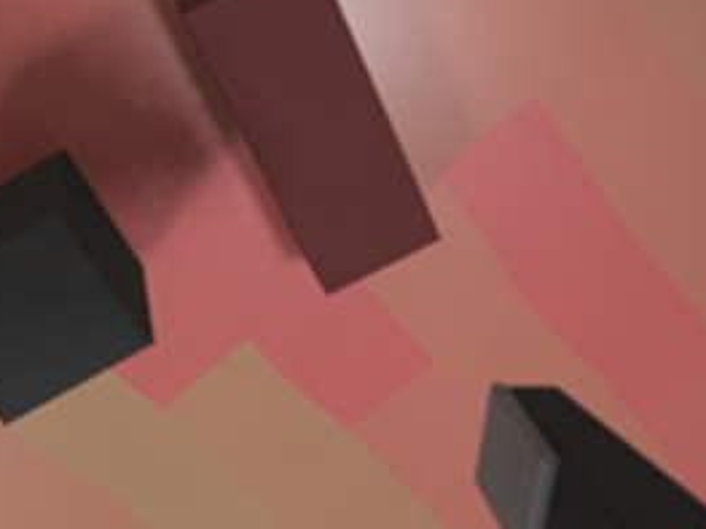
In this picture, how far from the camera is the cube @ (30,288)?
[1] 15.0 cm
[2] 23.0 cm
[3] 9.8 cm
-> 1
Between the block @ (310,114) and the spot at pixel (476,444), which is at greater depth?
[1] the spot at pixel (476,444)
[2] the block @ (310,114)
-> 1
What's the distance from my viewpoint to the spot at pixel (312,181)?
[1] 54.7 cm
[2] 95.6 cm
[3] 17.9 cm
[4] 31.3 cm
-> 3
